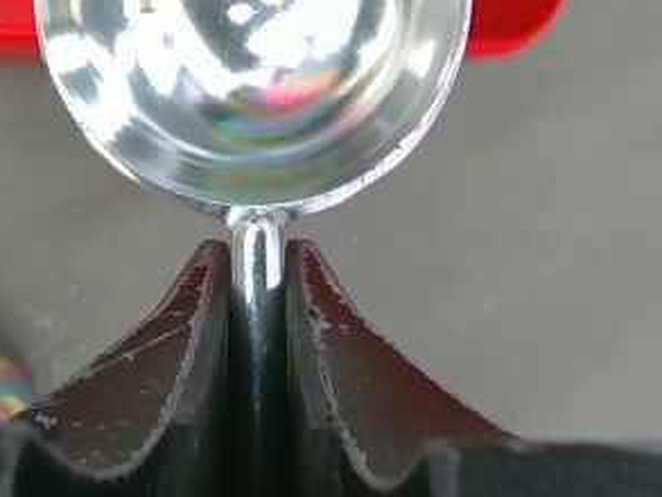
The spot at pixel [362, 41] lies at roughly 0.127 meters from the camera.
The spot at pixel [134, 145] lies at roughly 0.122 meters from the camera.
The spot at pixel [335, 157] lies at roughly 0.125 meters from the camera.
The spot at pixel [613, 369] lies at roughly 0.347 meters from the camera.
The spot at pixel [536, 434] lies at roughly 0.339 meters from the camera.
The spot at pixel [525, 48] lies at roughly 0.314 meters from the camera.
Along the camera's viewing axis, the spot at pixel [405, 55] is 0.126 meters out.
